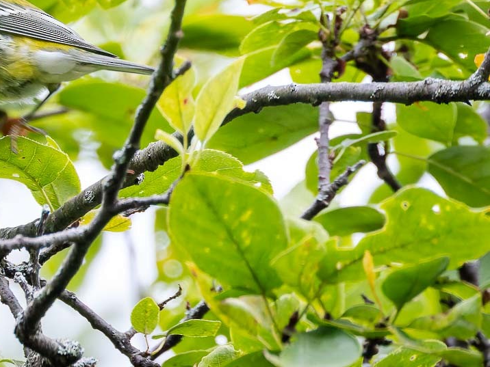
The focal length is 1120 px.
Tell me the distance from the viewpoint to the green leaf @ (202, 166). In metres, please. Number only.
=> 0.480
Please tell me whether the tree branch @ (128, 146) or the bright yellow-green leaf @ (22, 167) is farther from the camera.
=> bright yellow-green leaf
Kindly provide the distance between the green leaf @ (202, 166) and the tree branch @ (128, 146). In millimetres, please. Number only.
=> 76
